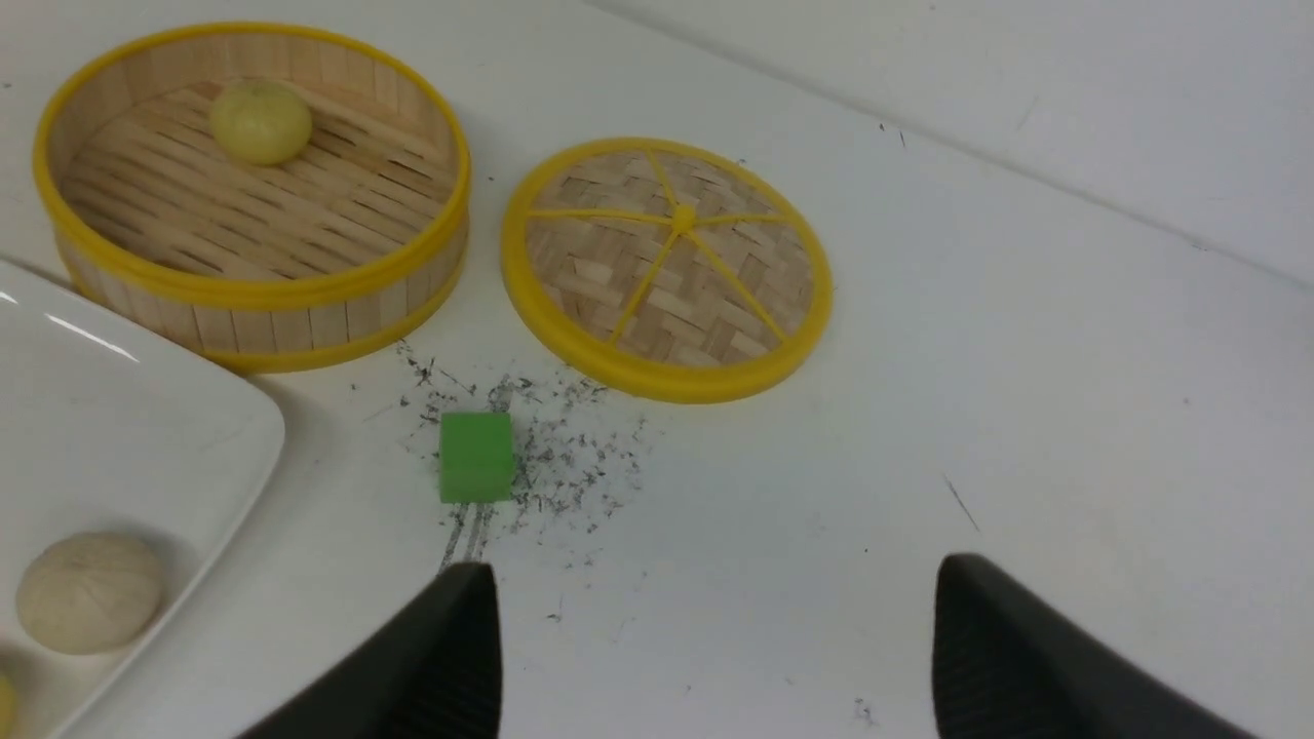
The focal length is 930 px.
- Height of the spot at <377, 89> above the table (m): 0.04
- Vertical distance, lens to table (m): 0.44
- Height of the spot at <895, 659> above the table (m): 0.00
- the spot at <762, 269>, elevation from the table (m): 0.03
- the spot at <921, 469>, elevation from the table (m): 0.00
